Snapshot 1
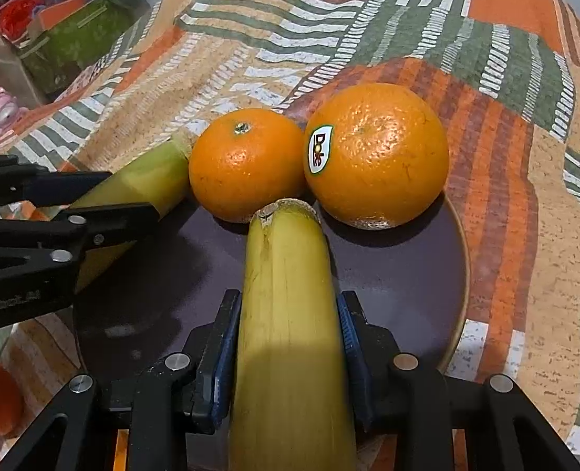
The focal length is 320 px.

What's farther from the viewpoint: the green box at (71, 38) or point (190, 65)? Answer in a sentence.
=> The more distant is the green box at (71, 38).
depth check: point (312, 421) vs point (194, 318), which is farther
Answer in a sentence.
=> The more distant is point (194, 318).
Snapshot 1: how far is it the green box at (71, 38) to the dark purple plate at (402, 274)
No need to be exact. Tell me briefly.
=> approx 1492 mm
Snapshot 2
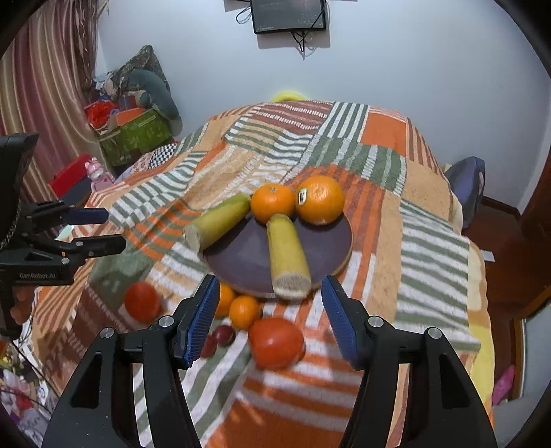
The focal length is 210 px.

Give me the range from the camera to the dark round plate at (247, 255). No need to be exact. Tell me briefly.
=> Roughly 266 mm.
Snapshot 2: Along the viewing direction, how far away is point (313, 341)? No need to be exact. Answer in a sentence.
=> Its depth is about 182 mm.
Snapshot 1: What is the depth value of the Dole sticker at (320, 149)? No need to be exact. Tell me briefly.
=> Maybe 128 mm.
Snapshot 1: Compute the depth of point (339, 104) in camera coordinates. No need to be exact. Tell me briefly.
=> Roughly 130 mm from the viewpoint.
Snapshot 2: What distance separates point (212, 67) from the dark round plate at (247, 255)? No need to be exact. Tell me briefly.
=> roughly 1385 mm
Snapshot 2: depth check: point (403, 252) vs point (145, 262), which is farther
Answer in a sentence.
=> It would be point (145, 262).
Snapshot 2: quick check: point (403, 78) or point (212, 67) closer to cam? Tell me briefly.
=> Looks like point (403, 78).
